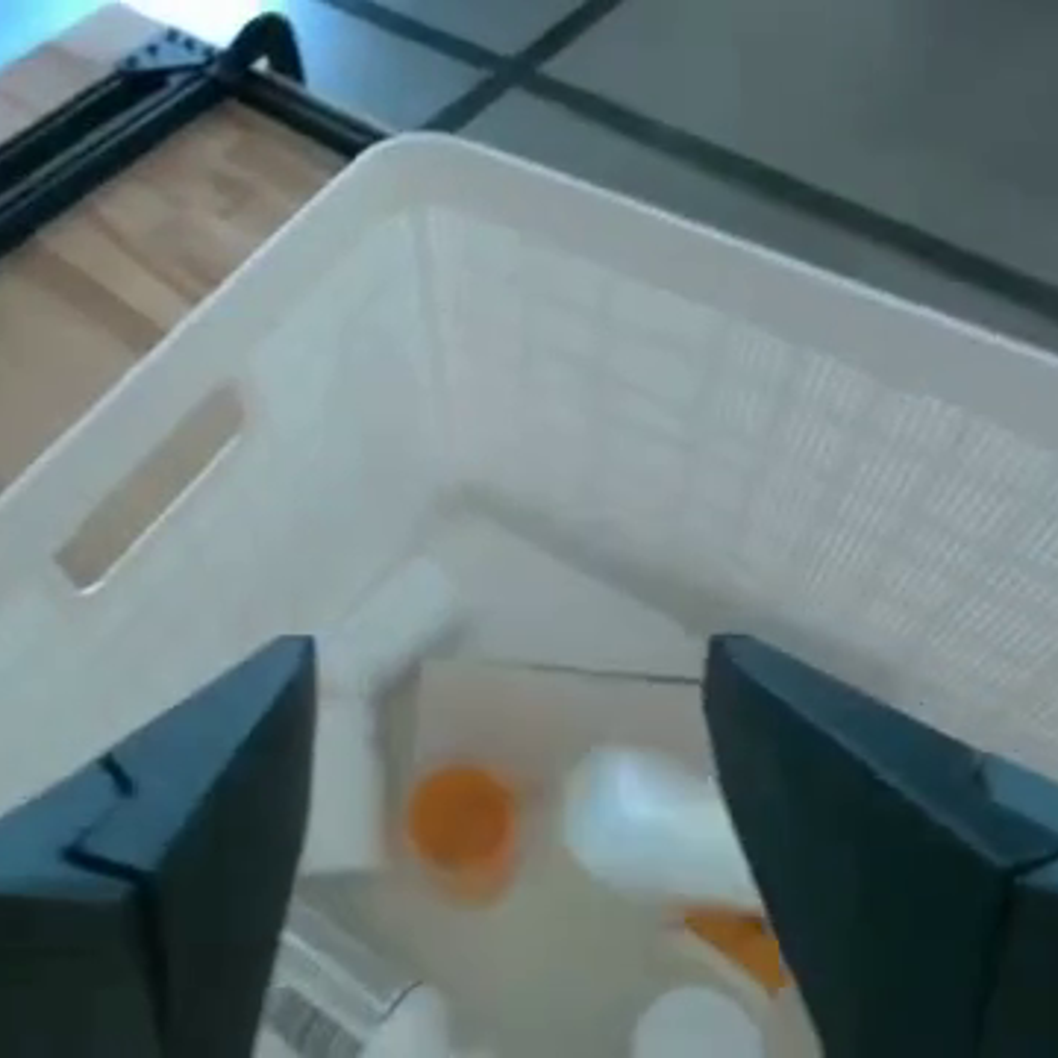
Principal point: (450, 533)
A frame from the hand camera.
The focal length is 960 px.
Prompt: Please state where the orange vial is relative to the camera as three numbers (x, y, z) in inches, using axes x right, y down, z forward.
Response: (0.2, 4.4, 14.8)

Prompt: Taking the camera as the origin, where is the white bottle? Express it as x, y, z in inches along x right, y down, z forward.
Response: (2.9, 4.2, 14.3)

